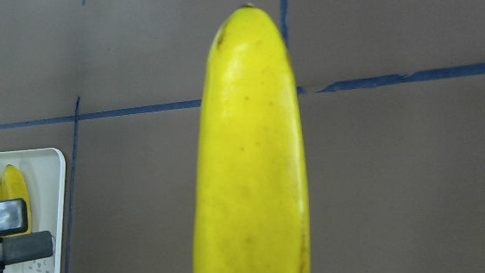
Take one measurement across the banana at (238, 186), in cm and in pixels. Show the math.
Physical span ≈ 3.2 cm
Edge pixels: (197, 186), (306, 186)
Span in pixels = 306 - 197 = 109 px
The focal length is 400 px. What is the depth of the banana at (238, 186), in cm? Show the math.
Distance = focal length · physical span / span in pixels = 400 · 3.2 / 109 = 11.7 cm
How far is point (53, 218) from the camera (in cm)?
71.8
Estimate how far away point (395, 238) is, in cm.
38.3
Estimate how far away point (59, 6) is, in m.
0.771
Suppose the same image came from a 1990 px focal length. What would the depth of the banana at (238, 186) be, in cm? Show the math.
Distance = focal length · physical span / span in pixels = 1990 · 3.2 / 109 = 58.4 cm
